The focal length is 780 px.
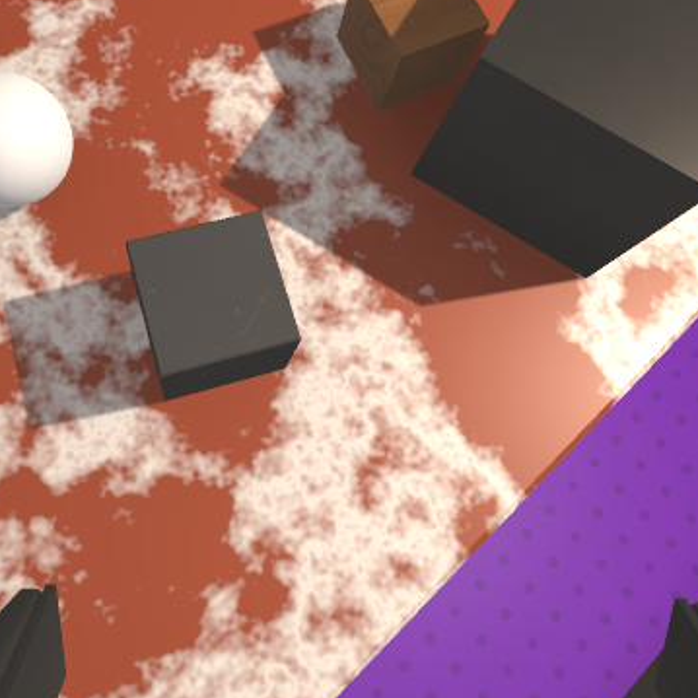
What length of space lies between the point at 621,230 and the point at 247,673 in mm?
139

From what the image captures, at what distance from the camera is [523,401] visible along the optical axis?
0.213 metres

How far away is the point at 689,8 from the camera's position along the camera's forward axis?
0.181 metres

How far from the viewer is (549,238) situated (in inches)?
8.51

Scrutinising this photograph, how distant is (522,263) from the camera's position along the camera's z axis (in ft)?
0.729

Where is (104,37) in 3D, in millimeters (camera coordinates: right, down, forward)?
(-71, -90, 214)

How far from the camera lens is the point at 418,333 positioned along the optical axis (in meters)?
0.212

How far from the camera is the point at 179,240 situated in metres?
0.172

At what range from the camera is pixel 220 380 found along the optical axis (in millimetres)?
189

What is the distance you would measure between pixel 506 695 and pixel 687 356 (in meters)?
0.430

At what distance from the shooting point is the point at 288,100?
0.724 ft

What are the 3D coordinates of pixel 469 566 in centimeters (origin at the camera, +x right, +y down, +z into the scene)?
(12.3, 22.5, 84.2)
